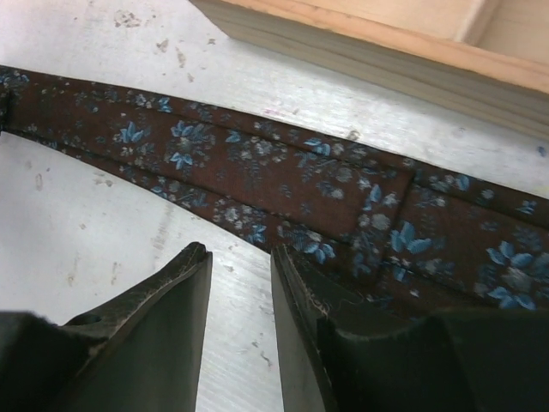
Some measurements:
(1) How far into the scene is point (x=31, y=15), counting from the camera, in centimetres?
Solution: around 25.2 centimetres
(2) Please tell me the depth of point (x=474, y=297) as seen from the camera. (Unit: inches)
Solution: around 5.8 inches
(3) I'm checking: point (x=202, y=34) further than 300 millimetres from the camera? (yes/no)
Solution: no
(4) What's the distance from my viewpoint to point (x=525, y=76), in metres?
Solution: around 0.109 metres
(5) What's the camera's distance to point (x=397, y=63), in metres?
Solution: around 0.132 metres
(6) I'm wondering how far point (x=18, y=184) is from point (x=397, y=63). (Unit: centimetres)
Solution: around 25.7 centimetres
